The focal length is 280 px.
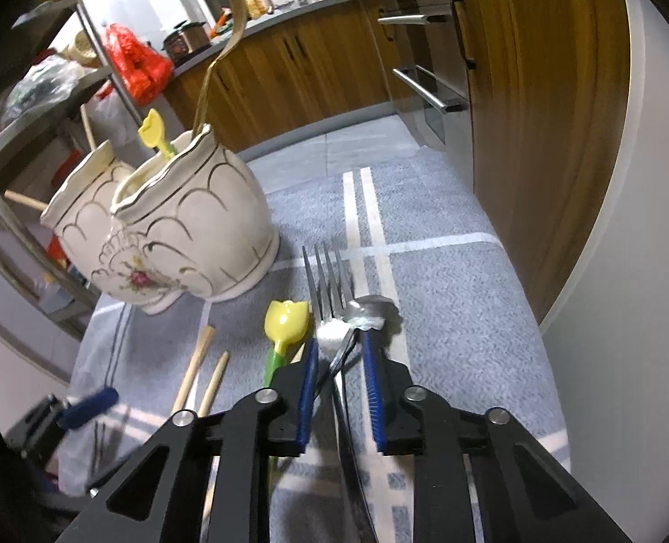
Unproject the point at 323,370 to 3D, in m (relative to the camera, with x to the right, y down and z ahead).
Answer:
(-0.005, 0.047, 0.125)

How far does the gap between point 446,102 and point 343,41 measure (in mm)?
993

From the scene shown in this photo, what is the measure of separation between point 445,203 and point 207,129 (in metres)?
0.152

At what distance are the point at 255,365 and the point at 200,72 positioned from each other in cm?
163.8

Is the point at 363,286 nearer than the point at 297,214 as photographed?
Yes

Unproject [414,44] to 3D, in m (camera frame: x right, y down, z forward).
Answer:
(0.219, -0.641, 0.556)

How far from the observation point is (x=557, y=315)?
16.4cm

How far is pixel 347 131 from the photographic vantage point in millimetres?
1433

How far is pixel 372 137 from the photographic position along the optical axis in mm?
1306

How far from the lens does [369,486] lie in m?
0.087

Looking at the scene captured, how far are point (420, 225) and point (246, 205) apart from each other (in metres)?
0.103

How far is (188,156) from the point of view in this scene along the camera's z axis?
0.375ft

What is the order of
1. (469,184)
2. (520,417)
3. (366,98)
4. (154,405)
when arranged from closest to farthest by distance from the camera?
(520,417) → (154,405) → (469,184) → (366,98)

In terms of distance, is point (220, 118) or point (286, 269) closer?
point (286, 269)

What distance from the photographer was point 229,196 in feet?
0.453

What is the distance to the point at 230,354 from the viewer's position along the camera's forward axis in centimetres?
15.2

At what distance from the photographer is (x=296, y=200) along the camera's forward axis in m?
0.216

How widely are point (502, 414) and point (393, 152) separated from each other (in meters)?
1.257

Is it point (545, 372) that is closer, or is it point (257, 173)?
point (545, 372)

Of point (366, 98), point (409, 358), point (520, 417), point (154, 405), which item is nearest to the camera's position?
point (520, 417)

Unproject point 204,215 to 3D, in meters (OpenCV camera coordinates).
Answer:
(-0.067, -0.029, 0.130)

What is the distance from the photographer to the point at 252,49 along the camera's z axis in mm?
1041

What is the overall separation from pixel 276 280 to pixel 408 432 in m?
0.131
